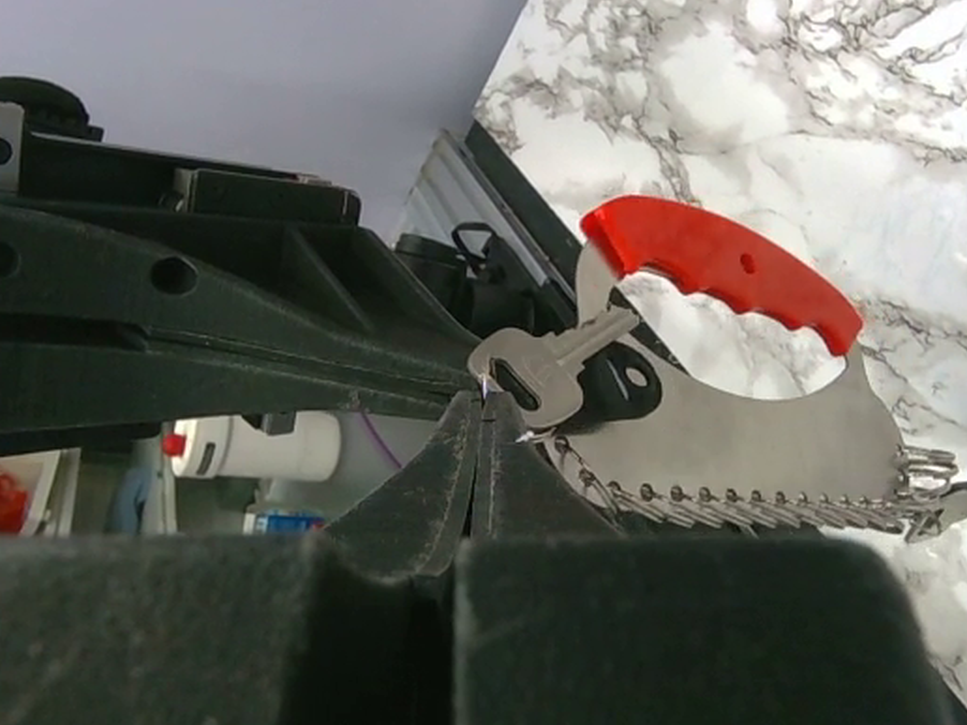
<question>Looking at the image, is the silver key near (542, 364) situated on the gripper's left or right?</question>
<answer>right</answer>
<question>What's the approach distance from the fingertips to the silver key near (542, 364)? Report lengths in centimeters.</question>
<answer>2</answer>
